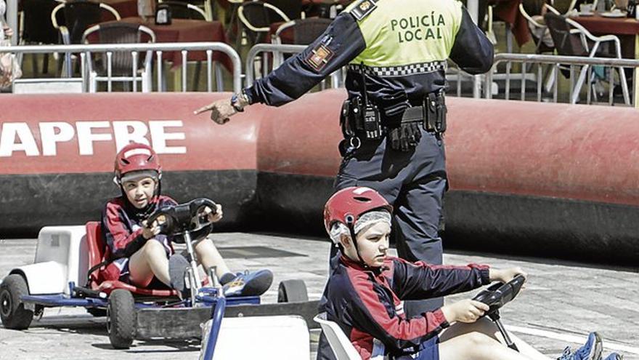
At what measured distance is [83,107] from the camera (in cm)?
2370

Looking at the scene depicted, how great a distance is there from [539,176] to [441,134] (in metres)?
7.21

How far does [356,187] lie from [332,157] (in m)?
10.3

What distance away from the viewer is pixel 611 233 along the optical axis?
21003mm

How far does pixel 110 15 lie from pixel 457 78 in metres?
8.04

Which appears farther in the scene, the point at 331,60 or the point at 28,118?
the point at 28,118

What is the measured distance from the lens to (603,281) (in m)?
20.2

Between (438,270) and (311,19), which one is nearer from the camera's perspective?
(438,270)

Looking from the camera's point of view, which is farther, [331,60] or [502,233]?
[502,233]

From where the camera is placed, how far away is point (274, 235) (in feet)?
80.2

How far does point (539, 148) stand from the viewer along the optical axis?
21685mm

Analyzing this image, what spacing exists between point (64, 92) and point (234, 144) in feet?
4.83

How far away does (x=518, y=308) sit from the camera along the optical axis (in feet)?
60.0

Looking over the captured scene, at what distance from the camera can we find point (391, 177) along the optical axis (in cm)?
1417

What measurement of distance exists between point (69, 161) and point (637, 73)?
495cm

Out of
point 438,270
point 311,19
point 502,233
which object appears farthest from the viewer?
point 311,19

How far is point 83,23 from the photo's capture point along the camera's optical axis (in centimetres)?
3388

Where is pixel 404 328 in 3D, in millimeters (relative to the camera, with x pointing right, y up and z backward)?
(289, -501, -11424)

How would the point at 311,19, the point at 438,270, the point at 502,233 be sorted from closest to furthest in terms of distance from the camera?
the point at 438,270 → the point at 502,233 → the point at 311,19

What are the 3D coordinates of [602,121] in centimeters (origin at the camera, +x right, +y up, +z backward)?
(181, 37, -2156)

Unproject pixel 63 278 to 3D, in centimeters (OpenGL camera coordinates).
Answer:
(-130, -50, -1717)

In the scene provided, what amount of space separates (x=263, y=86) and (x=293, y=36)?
18014 mm

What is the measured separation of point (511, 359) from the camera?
1152cm
